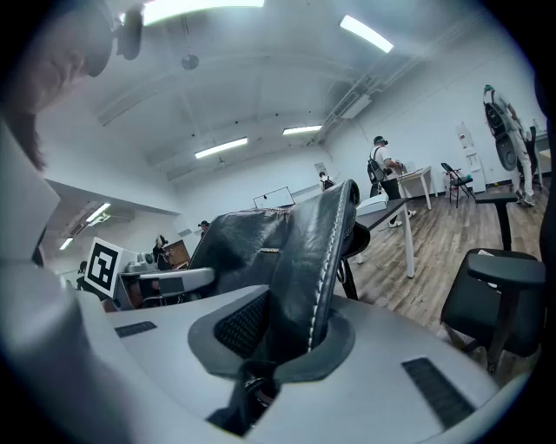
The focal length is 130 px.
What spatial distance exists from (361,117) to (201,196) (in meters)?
5.619

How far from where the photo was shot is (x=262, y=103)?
247.4 centimetres

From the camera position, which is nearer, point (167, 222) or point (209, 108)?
point (209, 108)

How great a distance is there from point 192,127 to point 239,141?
44.84 inches

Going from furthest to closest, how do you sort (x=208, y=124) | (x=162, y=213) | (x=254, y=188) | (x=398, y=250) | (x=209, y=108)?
(x=254, y=188)
(x=162, y=213)
(x=208, y=124)
(x=209, y=108)
(x=398, y=250)

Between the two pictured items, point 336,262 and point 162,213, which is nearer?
point 336,262

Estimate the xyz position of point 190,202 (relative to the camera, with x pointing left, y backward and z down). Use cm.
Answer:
(275.4, -369.4, -54.2)

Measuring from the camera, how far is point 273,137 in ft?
12.546

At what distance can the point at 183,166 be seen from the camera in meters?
3.160

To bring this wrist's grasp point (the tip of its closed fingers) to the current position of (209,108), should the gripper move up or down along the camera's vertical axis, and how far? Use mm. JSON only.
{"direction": "up", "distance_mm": 2346}

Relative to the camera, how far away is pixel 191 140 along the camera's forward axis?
255.6 cm

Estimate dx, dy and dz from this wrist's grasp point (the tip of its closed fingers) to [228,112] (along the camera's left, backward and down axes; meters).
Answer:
(1.086, -2.245, -2.458)

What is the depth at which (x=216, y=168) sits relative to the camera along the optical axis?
12.943ft

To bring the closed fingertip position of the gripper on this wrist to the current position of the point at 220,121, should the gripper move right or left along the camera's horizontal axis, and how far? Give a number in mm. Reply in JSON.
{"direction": "left", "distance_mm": 1334}

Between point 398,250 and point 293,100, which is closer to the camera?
point 398,250

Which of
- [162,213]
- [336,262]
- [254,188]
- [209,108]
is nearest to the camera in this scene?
[336,262]

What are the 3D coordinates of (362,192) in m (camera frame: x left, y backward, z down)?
(-3.068, -4.219, -0.997)

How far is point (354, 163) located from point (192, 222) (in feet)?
19.042

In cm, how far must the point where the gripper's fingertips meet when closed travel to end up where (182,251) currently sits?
456.1

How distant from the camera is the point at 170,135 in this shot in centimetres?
212.6

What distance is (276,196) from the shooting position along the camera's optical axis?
13.971 ft

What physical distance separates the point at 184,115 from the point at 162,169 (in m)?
1.747

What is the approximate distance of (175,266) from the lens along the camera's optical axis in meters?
3.046

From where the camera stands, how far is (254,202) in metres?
4.181

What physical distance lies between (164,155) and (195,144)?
85.8cm

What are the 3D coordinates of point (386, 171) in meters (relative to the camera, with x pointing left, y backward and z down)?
(-1.789, -1.736, -0.801)

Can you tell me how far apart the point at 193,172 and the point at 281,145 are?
3066mm
